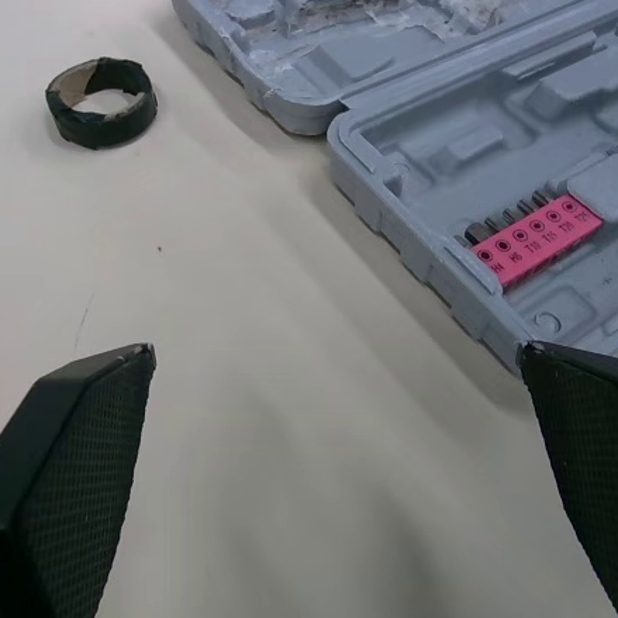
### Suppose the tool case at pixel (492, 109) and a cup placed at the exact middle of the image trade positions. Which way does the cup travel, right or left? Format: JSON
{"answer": "right"}

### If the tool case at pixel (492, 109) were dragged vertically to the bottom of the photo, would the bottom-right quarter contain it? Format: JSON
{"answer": "yes"}

